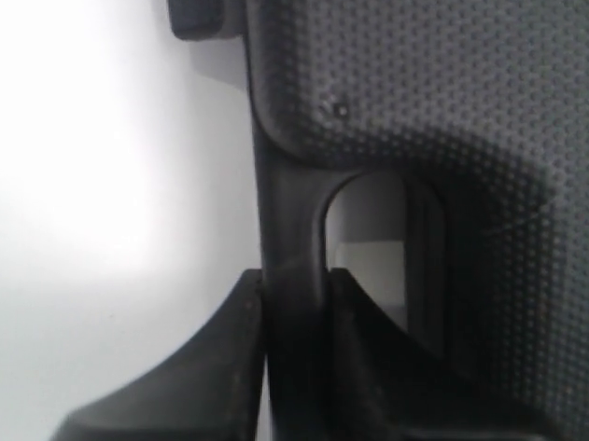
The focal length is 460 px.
Is point (195, 52) nearer than 150 mm to the camera or not? Answer: Yes.
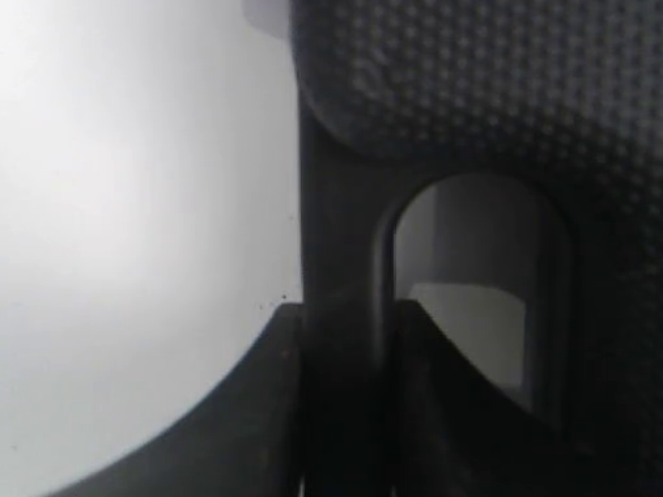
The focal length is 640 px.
Is point (56, 338) nearer than 79 mm to the camera or not? Answer: No.
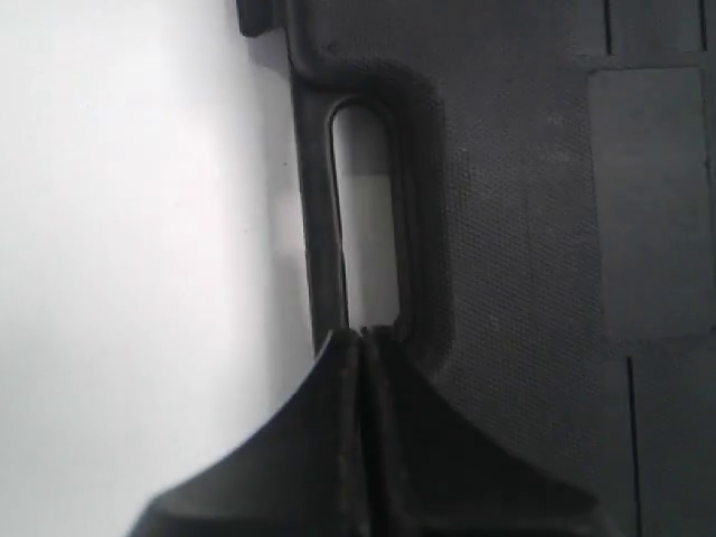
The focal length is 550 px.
Is point (330, 159) nearer than 90 mm to the camera or not? Answer: No.
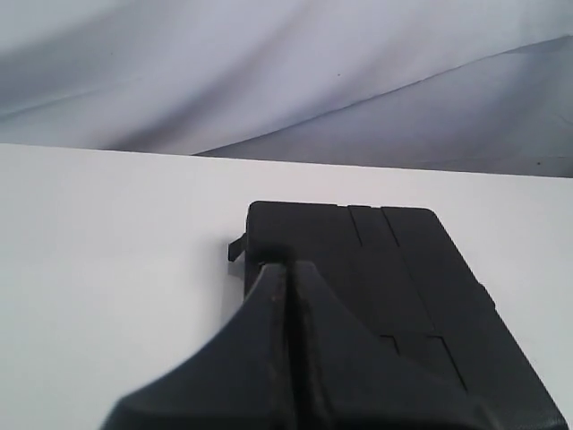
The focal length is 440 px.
Is point (98, 300) nearer than 300 mm to the camera or not? Answer: No.
